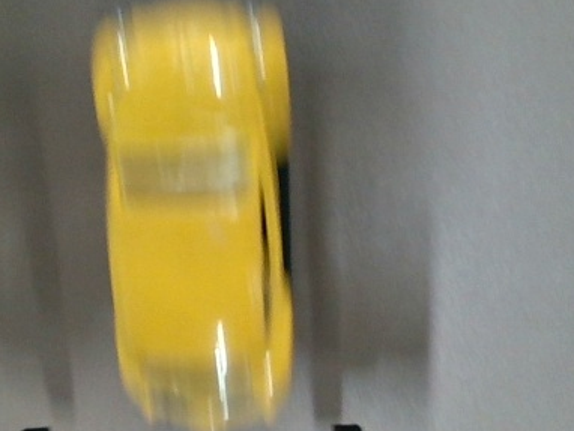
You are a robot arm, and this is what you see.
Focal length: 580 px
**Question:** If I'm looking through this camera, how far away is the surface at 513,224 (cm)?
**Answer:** around 15 centimeters

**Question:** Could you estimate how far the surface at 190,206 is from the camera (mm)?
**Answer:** around 125 millimeters

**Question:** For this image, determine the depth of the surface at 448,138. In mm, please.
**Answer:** around 151 millimeters

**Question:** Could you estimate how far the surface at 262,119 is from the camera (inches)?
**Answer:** around 5 inches

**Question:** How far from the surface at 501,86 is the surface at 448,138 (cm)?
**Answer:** around 2 centimeters

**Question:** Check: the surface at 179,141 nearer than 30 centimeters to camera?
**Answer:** yes

